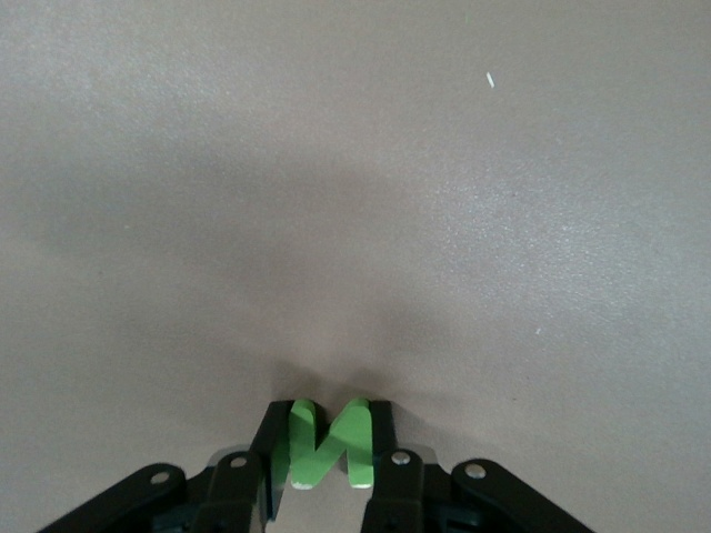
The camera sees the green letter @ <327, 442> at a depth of 146 millimetres.
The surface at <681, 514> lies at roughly 154 millimetres from the camera.
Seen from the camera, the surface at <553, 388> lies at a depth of 150 millimetres.
